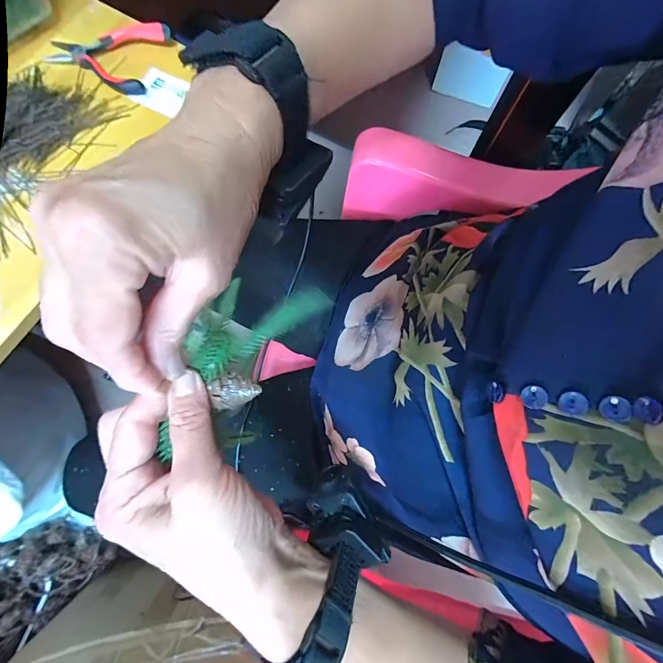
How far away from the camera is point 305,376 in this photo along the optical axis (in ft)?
1.49

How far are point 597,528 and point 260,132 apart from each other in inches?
8.81

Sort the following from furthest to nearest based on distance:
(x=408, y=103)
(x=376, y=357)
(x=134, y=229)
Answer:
(x=408, y=103) > (x=376, y=357) > (x=134, y=229)

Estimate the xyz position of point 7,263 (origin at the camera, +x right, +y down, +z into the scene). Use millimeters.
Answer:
(-313, -66, 333)

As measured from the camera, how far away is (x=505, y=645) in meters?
0.23

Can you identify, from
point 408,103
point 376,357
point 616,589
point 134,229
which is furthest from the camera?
point 408,103

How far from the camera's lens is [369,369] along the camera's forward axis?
29.3 centimetres

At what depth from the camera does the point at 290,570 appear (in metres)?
0.18

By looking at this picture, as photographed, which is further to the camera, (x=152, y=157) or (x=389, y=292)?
(x=389, y=292)

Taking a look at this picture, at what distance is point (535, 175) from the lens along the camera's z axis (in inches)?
14.95

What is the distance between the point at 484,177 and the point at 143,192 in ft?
1.21

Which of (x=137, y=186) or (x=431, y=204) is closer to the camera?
(x=137, y=186)

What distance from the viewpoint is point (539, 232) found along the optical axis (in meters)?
0.23

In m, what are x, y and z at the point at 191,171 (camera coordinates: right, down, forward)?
(-0.055, -0.063, 0.135)

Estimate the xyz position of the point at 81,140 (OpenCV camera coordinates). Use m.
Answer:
(-0.268, -0.204, 0.369)

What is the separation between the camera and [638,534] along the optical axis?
13.4 centimetres

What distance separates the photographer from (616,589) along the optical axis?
14.3 cm

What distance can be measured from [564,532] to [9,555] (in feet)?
2.84

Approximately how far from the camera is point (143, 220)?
123mm

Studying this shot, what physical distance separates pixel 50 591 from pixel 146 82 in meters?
0.81

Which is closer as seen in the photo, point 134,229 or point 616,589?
point 134,229

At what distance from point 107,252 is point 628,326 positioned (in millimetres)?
220

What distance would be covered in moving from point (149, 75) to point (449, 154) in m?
0.35
